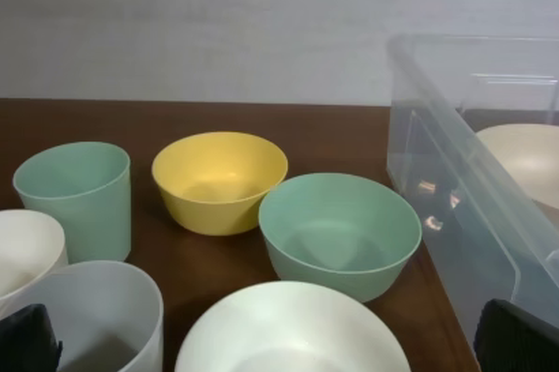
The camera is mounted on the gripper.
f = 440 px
In camera depth, does carrying the white bowl at pixel (x=289, y=350) to the yellow bowl at pixel (x=220, y=168) take it farther from the lens or closer to the lens? Answer: farther
In the image, does the white bowl at pixel (x=289, y=350) appear up or down from the yellow bowl at pixel (x=220, y=168)? Answer: down
Left or right: which lateral move takes the gripper away from the white bowl at pixel (x=289, y=350)? Answer: left
Seen in this image, does the gripper lie right or left of the yellow bowl at pixel (x=220, y=168)? Answer: right
